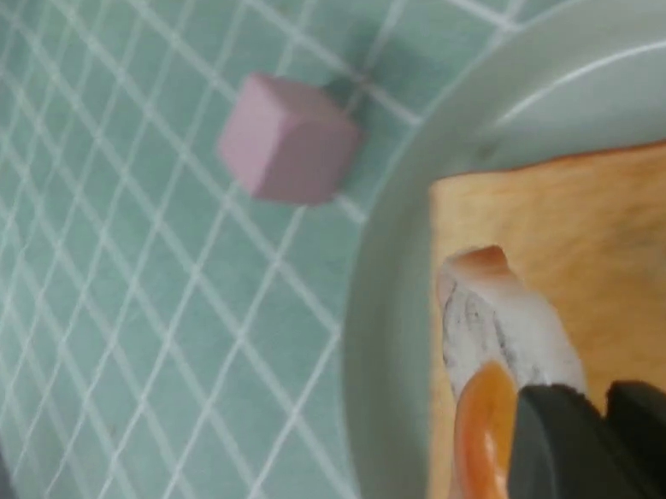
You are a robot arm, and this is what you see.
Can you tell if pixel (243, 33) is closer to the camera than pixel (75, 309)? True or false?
true

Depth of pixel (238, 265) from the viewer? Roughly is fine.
14 inches

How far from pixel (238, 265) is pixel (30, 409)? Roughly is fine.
10 inches

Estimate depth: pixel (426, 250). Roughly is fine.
10 inches

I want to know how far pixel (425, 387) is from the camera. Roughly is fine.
10 inches

